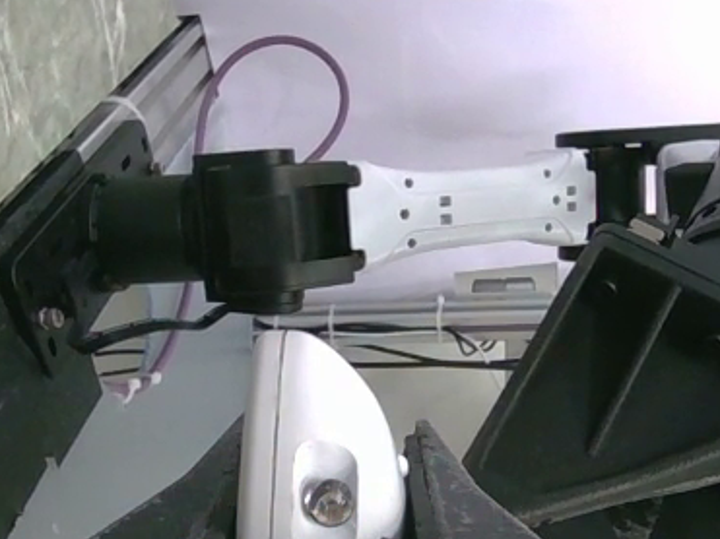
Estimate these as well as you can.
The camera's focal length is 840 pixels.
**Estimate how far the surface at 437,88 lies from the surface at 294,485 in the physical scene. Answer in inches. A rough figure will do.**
26 inches

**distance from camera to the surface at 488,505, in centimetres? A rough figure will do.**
10 centimetres

